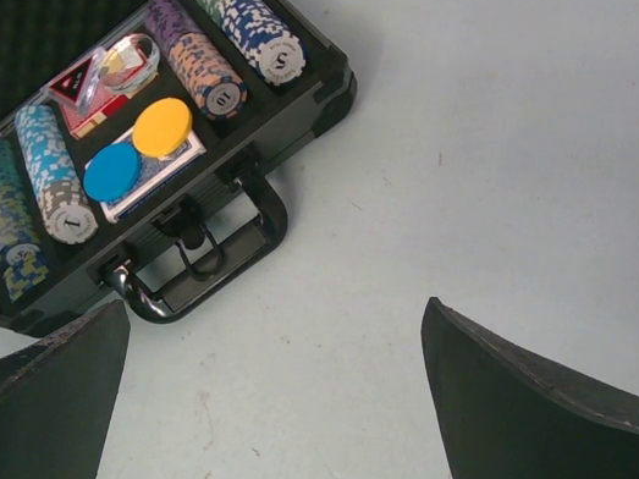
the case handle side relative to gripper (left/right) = left
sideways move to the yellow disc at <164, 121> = left 8 centimetres
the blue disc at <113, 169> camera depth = 40 centimetres
